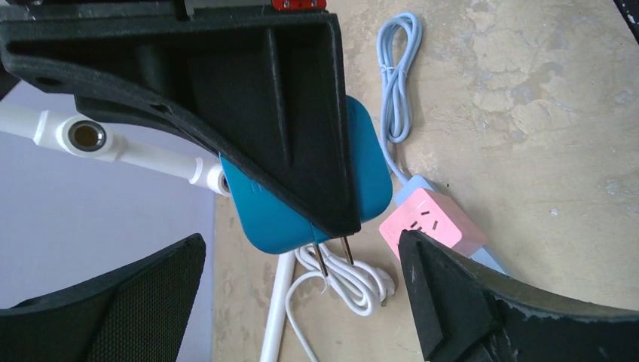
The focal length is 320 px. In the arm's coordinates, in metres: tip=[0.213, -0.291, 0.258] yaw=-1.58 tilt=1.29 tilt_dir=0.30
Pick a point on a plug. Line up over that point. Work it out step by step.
Plug: pixel (429, 213)
Going straight down, the gripper lands at: (498, 264)
Gap right in the image: about -0.020 m
Gap up in the image: about 0.039 m
Image right, in the arm's axes = (cos(yaw), sin(yaw)) = (cos(-1.58), sin(-1.58)) = (-0.009, -1.000)
Image up, in the arm's axes = (-sin(yaw), cos(yaw)) = (1.000, -0.009)
Move = gap right * image right + gap up * image up = -0.020 * (-0.009, -1.000) + 0.039 * (1.000, -0.009) = (0.039, 0.020) m
Target = tip + move = (0.213, -0.291) + (0.039, 0.020) = (0.252, -0.271) m
Distance to move = sqrt(0.039^2 + 0.020^2) = 0.044 m
Lined up before moving (within 0.02 m)? 0.044 >= 0.02, so no
